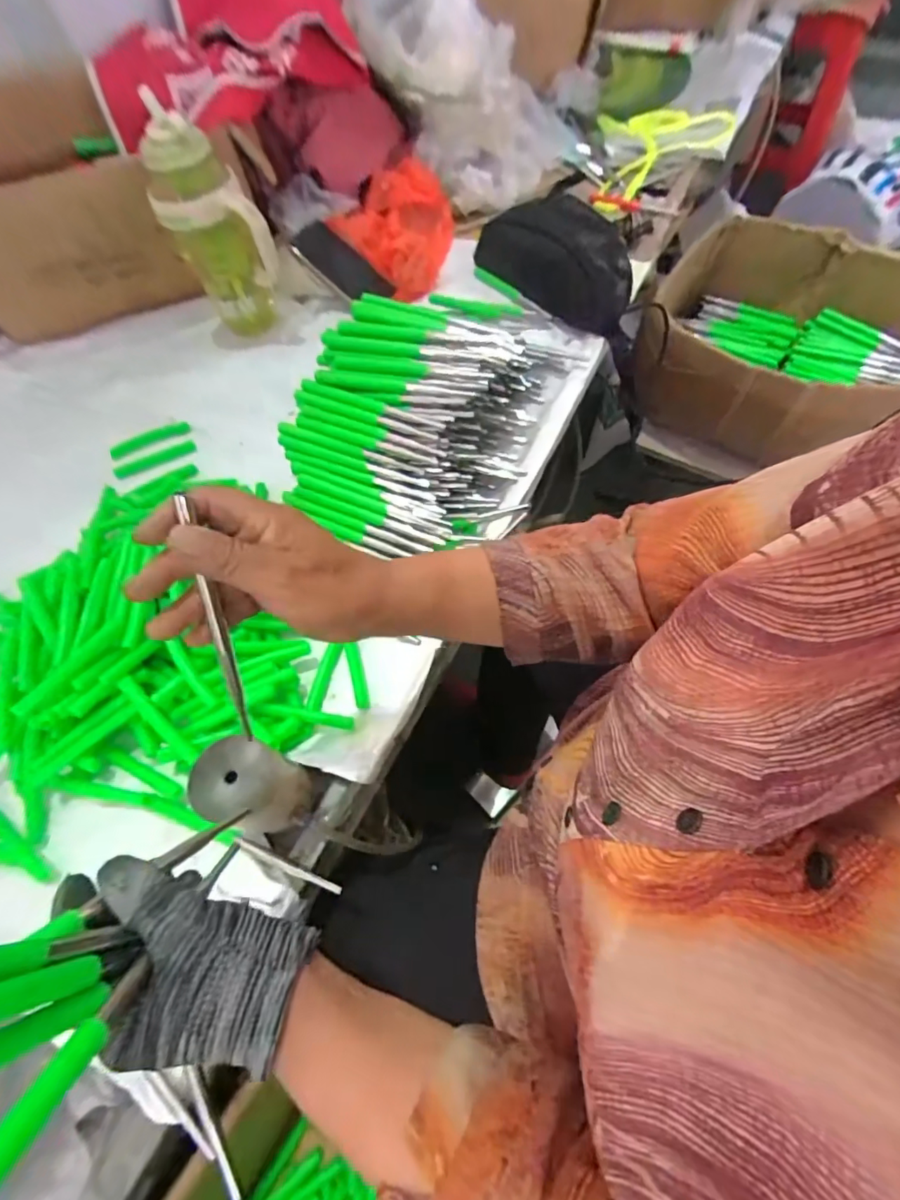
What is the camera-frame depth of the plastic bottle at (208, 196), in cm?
65.0
